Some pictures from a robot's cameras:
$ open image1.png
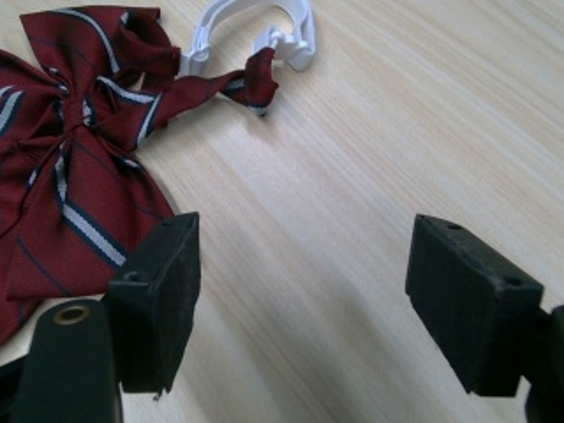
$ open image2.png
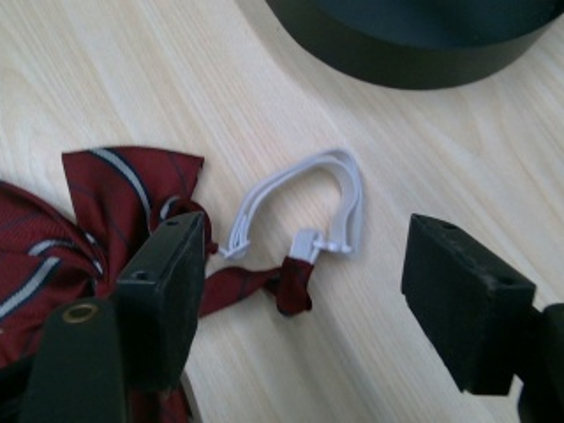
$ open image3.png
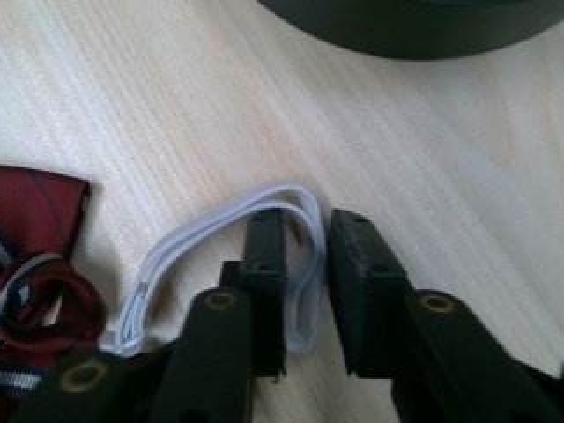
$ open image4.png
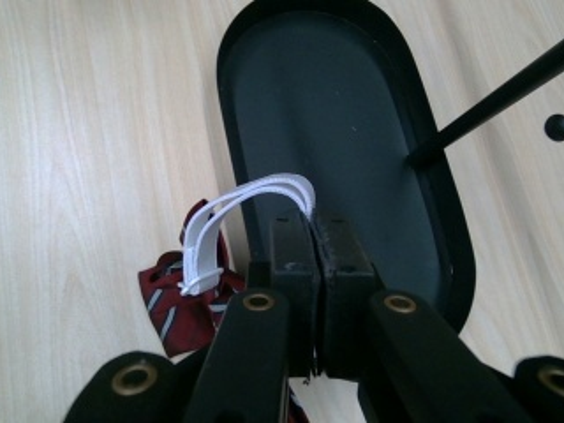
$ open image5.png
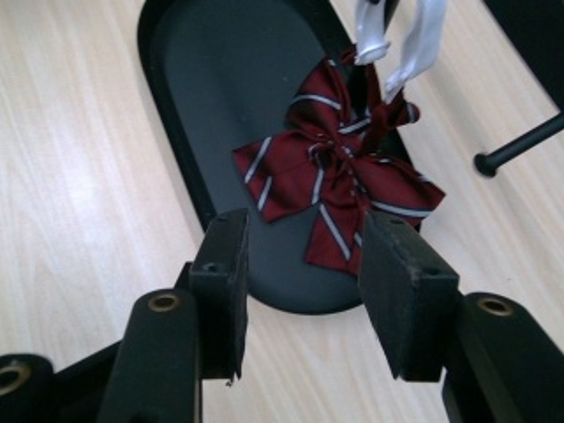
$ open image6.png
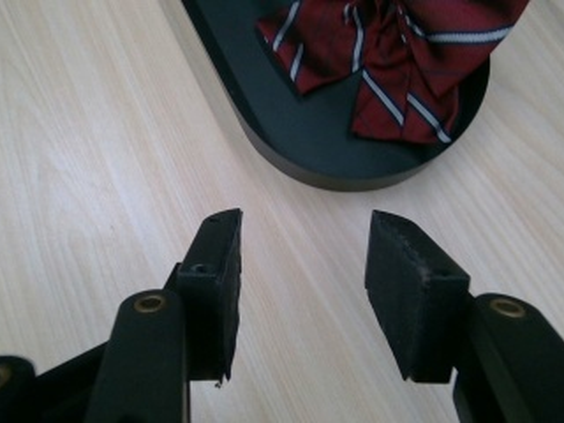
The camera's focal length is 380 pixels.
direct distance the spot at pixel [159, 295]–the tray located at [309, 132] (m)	0.190
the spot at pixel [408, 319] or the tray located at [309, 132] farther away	tray located at [309, 132]
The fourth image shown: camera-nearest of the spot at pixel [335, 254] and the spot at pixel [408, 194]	spot at pixel [335, 254]
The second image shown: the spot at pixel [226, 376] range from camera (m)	0.147
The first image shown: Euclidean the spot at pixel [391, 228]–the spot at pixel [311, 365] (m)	0.056
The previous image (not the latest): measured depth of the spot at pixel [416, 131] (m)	0.315
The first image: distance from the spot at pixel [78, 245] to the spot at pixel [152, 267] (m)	0.069
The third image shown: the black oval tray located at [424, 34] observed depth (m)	0.098
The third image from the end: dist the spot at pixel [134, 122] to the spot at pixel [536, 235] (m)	0.337
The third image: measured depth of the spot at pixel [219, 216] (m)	0.108
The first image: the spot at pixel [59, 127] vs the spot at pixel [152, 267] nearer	spot at pixel [152, 267]
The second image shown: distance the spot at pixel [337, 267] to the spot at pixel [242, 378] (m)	0.058
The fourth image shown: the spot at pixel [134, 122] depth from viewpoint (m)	0.292
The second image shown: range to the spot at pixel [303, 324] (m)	0.153
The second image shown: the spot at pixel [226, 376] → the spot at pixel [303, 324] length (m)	0.036
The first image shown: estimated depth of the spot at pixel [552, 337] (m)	0.062
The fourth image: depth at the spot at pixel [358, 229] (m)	0.297
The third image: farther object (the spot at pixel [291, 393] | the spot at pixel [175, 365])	spot at pixel [291, 393]
